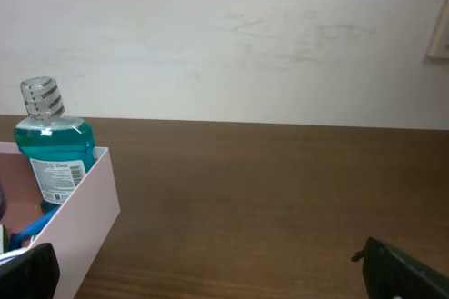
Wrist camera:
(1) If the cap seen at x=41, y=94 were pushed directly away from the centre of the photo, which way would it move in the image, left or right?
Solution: left
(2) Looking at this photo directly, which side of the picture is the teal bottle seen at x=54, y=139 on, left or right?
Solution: left
